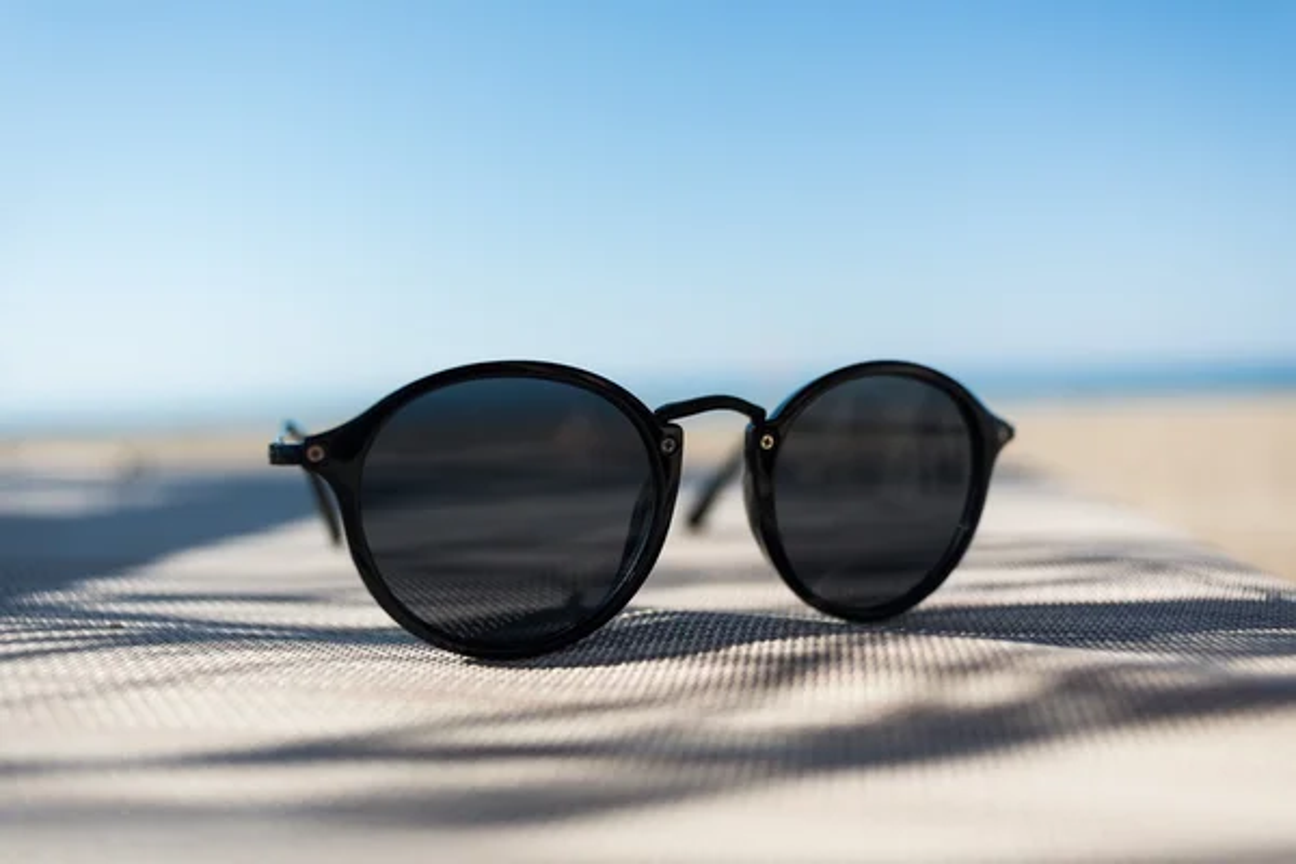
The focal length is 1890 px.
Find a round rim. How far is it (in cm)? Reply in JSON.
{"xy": [513, 370], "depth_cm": 29.3}
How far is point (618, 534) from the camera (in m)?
0.304
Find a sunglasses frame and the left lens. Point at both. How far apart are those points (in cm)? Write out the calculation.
Sunglasses frame: pixel (666, 484), depth ≈ 30.0 cm
Left lens: pixel (506, 508), depth ≈ 31.0 cm
Offset across the image ≈ 2.6 cm
Depth offset = 31.0 - 30.0 = 1.0 cm
Distance = √(offset across the image² + depth offset²) = √(2.6² + 1.0²) = 2.8 cm
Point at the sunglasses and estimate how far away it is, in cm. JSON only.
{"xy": [601, 497], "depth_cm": 30.9}
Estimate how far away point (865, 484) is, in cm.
34.4
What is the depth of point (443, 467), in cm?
29.9
